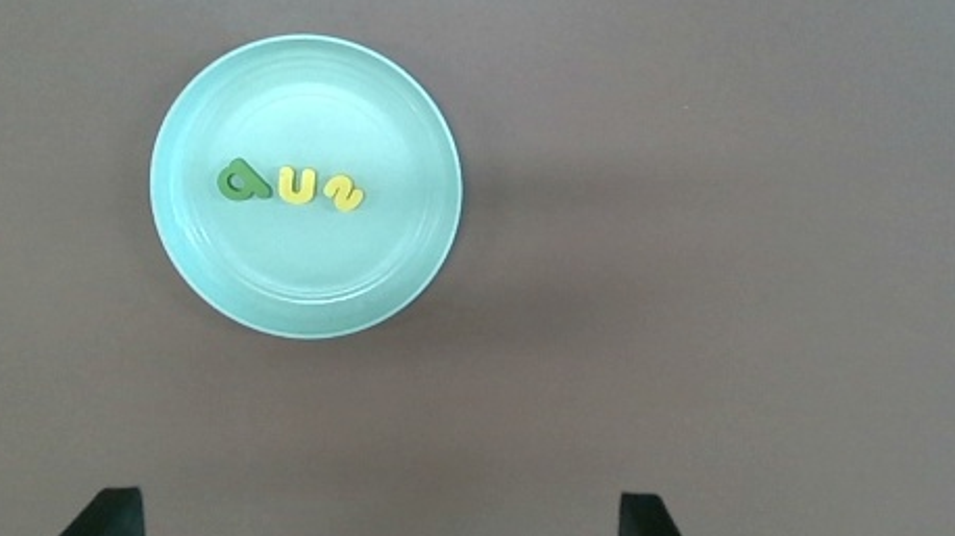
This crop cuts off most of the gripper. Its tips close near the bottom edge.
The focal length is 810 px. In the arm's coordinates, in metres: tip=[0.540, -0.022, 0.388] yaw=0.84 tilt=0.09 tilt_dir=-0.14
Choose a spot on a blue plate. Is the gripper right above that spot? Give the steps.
Blue plate: at (305, 165)
Spot straight below the gripper: (393, 202)
Offset right in the picture: about -0.057 m
Offset up in the picture: about 0.025 m
Picture right, in the arm's axes = (cos(yaw), sin(yaw)) = (cos(0.84), sin(0.84)) = (0.667, 0.745)
Picture up, in the arm's axes = (-sin(yaw), cos(yaw)) = (-0.745, 0.667)
Move = offset right * picture right + offset up * picture up = -0.057 * (0.667, 0.745) + 0.025 * (-0.745, 0.667) = (-0.057, -0.026) m
Goal = tip + move = (0.540, -0.022) + (-0.057, -0.026) = (0.483, -0.048) m
Distance to move = sqrt((-0.057)^2 + (-0.026)^2) = 0.063 m
Lined up (within 0.02 m)? 0.063 >= 0.02, so no
